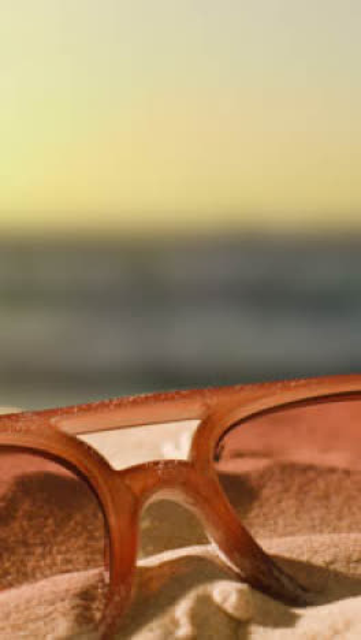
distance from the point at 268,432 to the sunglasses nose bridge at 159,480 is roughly 2.7 inches
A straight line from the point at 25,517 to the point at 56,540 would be 0.5 inches long.
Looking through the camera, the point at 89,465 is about 11.7 inches away.
